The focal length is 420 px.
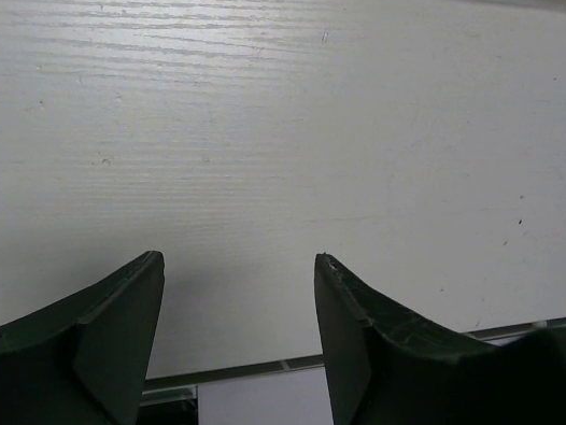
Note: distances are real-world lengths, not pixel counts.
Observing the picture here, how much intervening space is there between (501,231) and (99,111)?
28.2 cm

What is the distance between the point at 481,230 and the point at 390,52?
0.469 ft

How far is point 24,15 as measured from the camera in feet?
0.645

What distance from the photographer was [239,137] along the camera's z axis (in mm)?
242

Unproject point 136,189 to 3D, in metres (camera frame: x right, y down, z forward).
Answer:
(-0.082, -0.013, 0.229)

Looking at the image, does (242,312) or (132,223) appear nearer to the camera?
(132,223)

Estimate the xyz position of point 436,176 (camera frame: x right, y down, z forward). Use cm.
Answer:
(10.2, -2.4, 28.9)

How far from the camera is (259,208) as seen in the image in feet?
0.833

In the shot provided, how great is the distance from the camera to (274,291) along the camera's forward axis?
268mm

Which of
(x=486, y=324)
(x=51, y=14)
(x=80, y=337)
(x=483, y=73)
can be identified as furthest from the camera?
(x=486, y=324)

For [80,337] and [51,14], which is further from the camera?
[51,14]

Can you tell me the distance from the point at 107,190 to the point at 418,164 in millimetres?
194

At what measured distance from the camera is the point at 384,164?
275 mm

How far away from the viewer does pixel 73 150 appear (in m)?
0.215

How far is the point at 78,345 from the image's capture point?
0.076m

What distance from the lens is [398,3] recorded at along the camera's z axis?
0.258 metres

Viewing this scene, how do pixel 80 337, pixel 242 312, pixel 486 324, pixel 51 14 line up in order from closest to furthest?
pixel 80 337 → pixel 51 14 → pixel 242 312 → pixel 486 324

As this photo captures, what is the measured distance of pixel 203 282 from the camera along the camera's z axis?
252 millimetres

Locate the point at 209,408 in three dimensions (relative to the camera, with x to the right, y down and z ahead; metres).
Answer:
(-0.047, 0.126, 0.266)

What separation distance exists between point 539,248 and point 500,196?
59 millimetres

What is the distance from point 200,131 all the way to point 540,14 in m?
0.239

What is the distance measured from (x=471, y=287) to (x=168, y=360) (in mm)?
221
